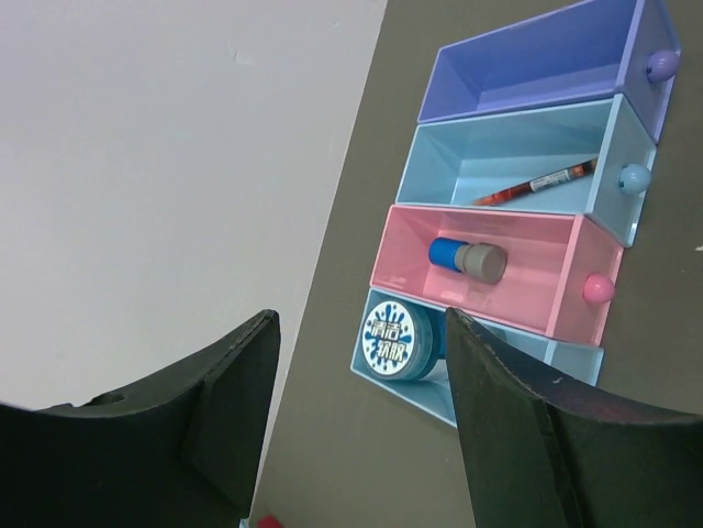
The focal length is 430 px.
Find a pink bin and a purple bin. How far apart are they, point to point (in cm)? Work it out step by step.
Pink bin: at (555, 244), depth: about 32.9 cm
Purple bin: at (591, 50), depth: about 32.3 cm
Gap across the image: about 15.0 cm
Depth gap = 32.9 - 32.3 = 0.6 cm
Total distance = sqrt(gap across the image^2 + depth gap^2) = sqrt(15.0^2 + 0.6^2) = 15.0 cm
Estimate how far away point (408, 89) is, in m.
0.515
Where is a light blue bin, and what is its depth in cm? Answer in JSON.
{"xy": [465, 160], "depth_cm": 41.6}
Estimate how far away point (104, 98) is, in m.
0.397
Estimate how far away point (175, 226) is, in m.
0.452
